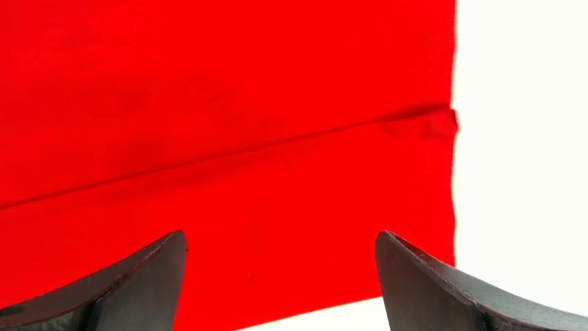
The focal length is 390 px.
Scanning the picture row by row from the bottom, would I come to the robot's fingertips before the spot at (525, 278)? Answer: No
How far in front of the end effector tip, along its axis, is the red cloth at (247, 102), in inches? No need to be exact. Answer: Roughly 4in
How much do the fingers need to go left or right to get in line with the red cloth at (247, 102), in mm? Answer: 20mm to the left
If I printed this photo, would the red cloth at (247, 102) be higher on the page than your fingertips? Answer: Yes
